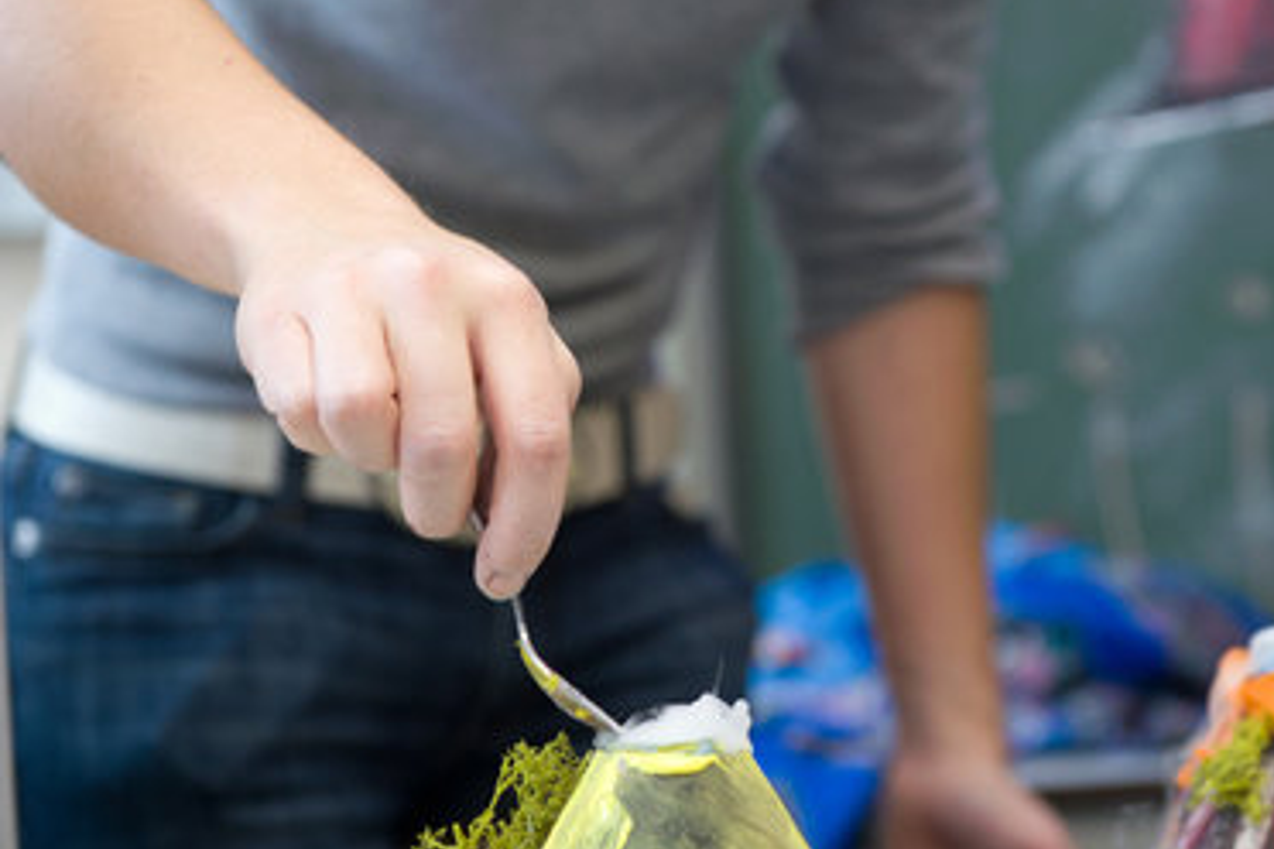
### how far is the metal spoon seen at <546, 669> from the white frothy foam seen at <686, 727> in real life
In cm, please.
4.6 centimetres

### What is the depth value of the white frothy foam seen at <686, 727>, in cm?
83.9 centimetres

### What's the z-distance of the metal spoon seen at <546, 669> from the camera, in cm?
82.1 centimetres

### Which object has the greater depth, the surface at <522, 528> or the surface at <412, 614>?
The surface at <412, 614>

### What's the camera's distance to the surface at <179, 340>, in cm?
119.6 centimetres

